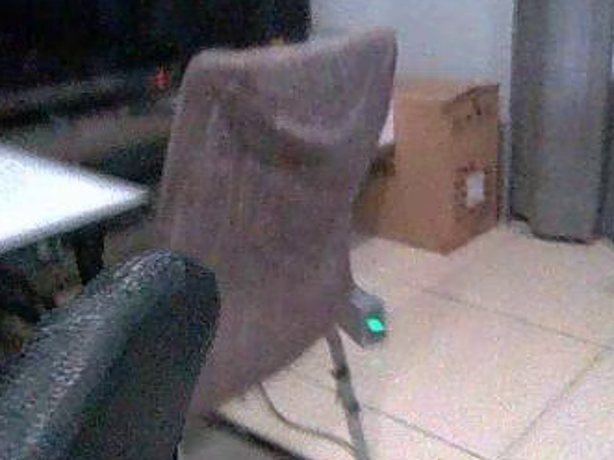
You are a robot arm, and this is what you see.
the spot at [71, 442] depth from viewpoint - 2.6 inches
the spot at [125, 375] depth value - 2.9 inches
straight-line distance the spot at [190, 136] to the spot at [71, 442] - 31.7 inches
deeper of the spot at [58, 434] and the spot at [186, 227] - the spot at [186, 227]
